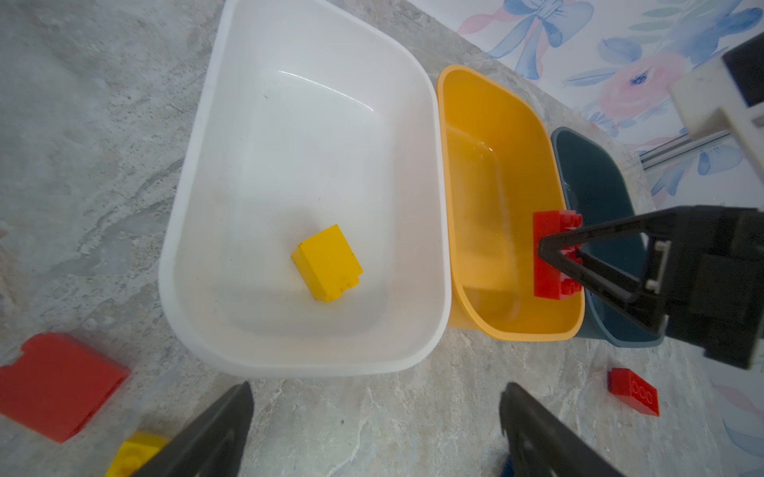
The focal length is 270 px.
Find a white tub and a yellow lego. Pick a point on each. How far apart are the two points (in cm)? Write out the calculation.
White tub: pixel (314, 144), depth ≈ 23.8 cm
Yellow lego: pixel (324, 259), depth ≈ 18.3 cm
Gap across the image ≈ 9.5 cm
Depth gap = 23.8 − 18.3 = 5.5 cm
Total distance = √(gap across the image² + depth gap²) = √(9.5² + 5.5²) = 11.0 cm
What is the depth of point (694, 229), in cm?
13.4
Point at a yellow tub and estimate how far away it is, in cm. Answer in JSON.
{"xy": [502, 179], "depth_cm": 34.4}
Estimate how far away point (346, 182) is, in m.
0.243
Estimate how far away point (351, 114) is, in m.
0.263
